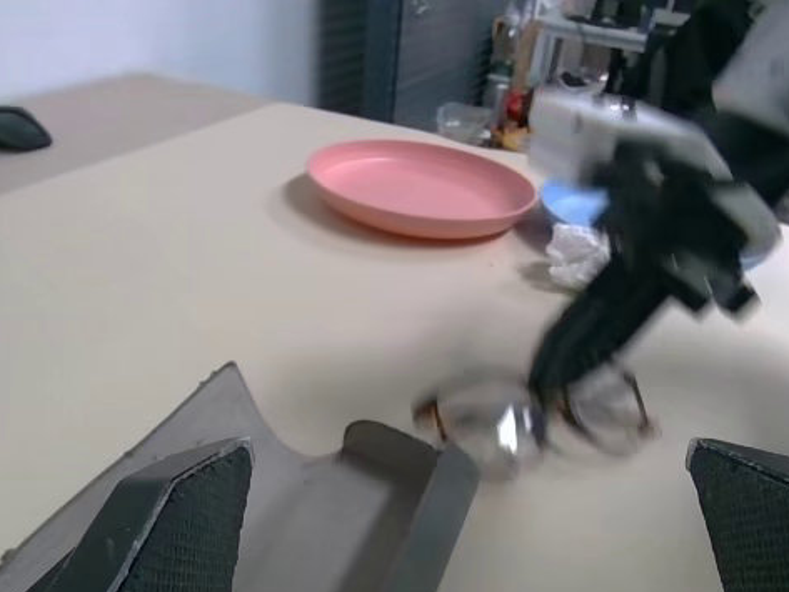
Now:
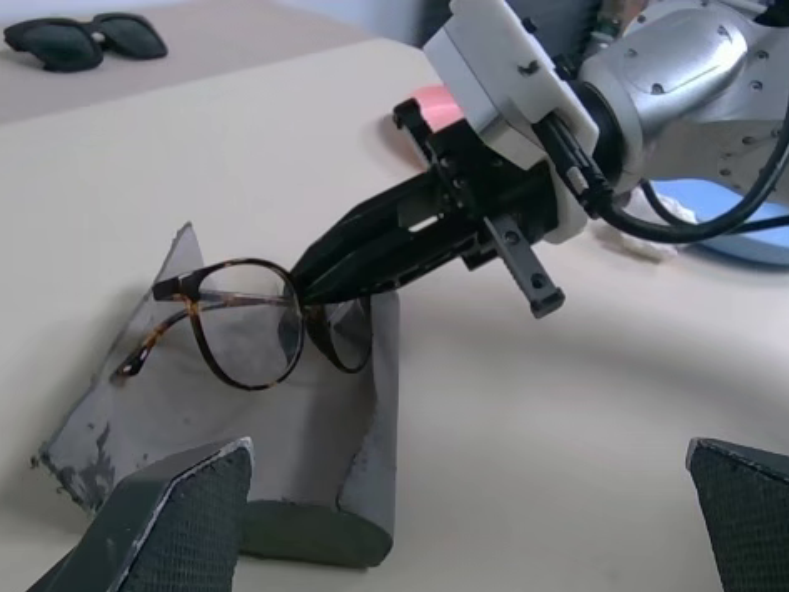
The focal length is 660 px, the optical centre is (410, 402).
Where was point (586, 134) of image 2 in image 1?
moved
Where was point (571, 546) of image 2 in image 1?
out of view
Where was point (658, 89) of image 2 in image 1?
moved
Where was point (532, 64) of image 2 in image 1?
moved
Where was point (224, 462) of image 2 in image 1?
on the gripper
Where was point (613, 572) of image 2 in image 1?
out of view
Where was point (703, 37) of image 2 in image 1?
moved
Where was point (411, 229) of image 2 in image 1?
moved
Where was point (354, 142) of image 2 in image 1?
[261, 209]
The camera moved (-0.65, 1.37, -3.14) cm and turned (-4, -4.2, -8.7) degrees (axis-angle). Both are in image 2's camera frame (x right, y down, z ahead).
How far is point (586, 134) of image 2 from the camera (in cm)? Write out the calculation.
Same point in image 1: it moved, so can't triangulate
Estimated depth ~ 22.8 cm
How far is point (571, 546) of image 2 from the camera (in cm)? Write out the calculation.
Same point in image 1: out of view, so can't triangulate
Estimated depth ~ 25.9 cm
